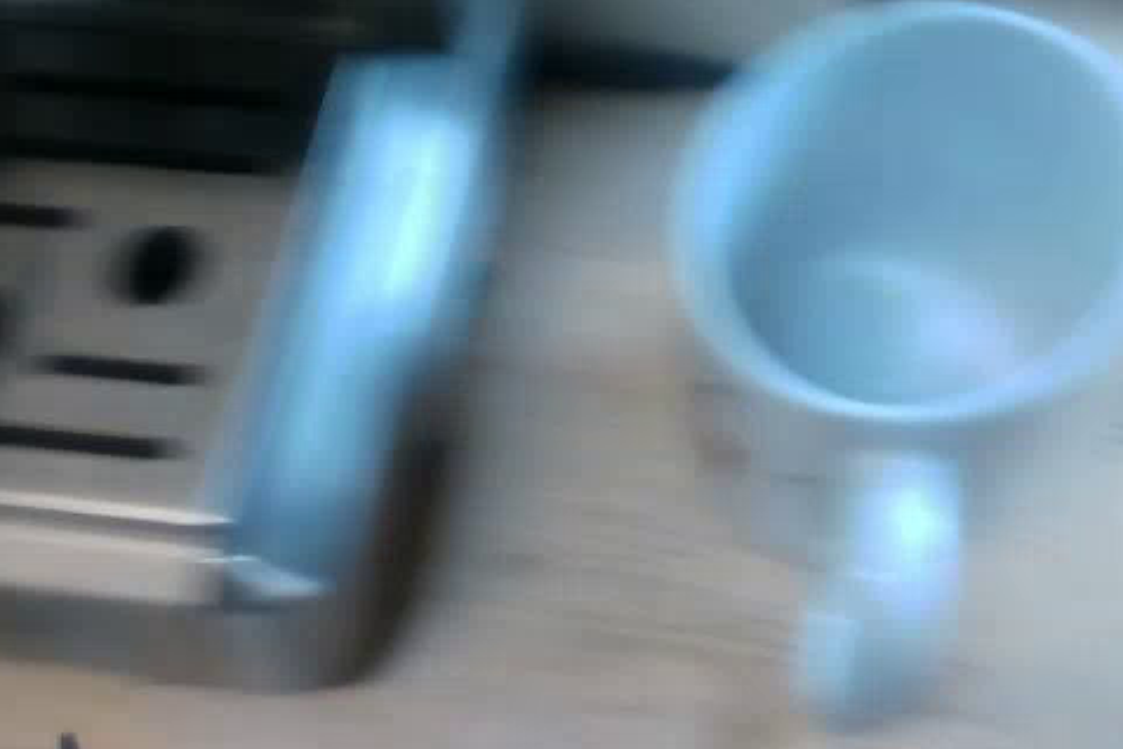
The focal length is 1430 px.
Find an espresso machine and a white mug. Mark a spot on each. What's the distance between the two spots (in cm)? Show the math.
Espresso machine: pixel (165, 208), depth ≈ 30.0 cm
White mug: pixel (935, 213), depth ≈ 30.0 cm
Offset across the image ≈ 16.0 cm
Depth offset = 30.0 - 30.0 = 0.0 cm
Total distance = √(offset across the image² + depth offset²) = √(16.0² + 0.0²) = 16.0 cm
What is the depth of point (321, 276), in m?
0.286
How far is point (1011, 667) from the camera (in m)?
0.311
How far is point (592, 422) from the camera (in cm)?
33.9
